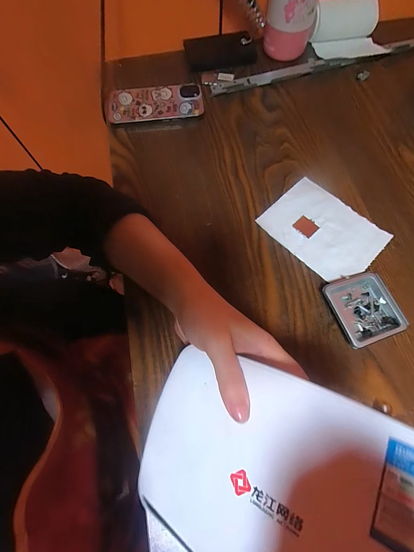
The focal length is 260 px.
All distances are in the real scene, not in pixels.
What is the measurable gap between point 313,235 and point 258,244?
2.74 inches

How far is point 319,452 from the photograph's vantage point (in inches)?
5.55

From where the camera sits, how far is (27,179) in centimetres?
27.1

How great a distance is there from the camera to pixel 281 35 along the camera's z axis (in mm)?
388

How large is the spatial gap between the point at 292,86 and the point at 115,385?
0.551 m

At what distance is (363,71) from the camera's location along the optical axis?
40.5 centimetres

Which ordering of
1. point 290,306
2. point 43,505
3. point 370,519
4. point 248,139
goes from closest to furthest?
1. point 370,519
2. point 43,505
3. point 290,306
4. point 248,139

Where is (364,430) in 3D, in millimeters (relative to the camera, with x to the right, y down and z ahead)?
(82, 80, 134)

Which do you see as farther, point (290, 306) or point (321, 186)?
point (321, 186)

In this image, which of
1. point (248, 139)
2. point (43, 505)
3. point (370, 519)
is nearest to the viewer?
point (370, 519)

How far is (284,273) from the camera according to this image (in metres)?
0.304

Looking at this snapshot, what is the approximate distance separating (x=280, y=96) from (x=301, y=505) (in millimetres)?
488

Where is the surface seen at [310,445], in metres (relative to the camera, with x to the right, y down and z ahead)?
(0.058, 0.095, 0.144)

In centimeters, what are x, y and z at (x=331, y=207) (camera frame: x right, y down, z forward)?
(16.0, -8.7, 33.0)

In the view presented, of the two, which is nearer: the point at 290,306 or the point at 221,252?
the point at 290,306

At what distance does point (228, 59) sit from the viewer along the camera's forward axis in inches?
17.78

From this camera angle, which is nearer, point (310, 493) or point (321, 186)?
point (310, 493)

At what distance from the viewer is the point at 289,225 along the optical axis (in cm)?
32.6

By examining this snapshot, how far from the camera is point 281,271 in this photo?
1.002 feet

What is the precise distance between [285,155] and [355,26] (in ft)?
0.848

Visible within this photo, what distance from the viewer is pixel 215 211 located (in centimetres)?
34.7

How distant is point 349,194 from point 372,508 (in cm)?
32.3

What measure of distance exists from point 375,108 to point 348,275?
0.275m
